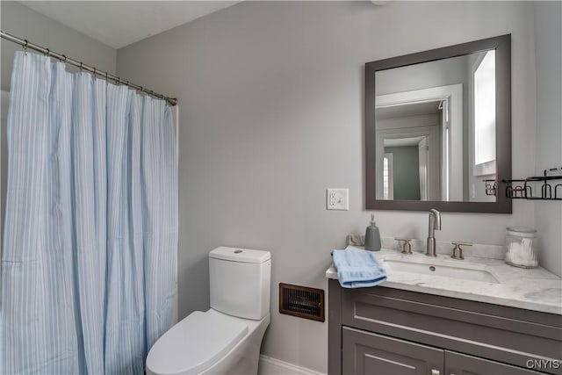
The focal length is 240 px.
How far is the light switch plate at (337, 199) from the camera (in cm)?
143.6
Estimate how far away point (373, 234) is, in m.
1.260
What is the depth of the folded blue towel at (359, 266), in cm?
93.8
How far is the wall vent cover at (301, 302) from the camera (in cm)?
152.2
